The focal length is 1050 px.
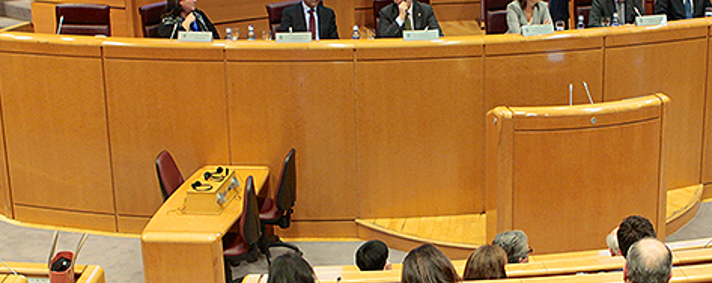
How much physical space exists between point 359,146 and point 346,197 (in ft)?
1.13

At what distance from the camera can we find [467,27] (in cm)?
1041

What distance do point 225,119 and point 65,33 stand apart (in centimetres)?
171

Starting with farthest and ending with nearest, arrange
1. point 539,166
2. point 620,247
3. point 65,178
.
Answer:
point 65,178 > point 539,166 > point 620,247

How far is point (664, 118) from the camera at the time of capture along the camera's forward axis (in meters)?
5.96

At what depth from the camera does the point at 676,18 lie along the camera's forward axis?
771cm

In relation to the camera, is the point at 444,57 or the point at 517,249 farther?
the point at 444,57

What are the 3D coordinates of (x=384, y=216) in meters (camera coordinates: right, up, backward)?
(0.19, -0.47, -6.72)

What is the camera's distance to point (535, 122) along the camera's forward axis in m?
5.79

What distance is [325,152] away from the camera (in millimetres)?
6613

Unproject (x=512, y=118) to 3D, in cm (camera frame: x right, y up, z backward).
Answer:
(87, 13, -578)

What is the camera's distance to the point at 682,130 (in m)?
6.85

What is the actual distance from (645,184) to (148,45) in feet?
10.2

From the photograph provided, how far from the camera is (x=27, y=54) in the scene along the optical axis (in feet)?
22.4

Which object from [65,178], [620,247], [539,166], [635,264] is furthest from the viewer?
[65,178]

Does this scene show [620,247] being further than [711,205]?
No

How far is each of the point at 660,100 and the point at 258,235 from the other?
7.93 feet

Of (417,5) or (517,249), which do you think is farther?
(417,5)

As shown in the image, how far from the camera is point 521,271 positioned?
4341 mm

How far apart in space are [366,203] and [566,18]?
2860 mm

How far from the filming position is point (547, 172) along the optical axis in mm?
5847

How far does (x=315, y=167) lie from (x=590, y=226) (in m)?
1.77

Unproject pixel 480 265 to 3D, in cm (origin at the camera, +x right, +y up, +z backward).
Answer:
(48, -48, -405)
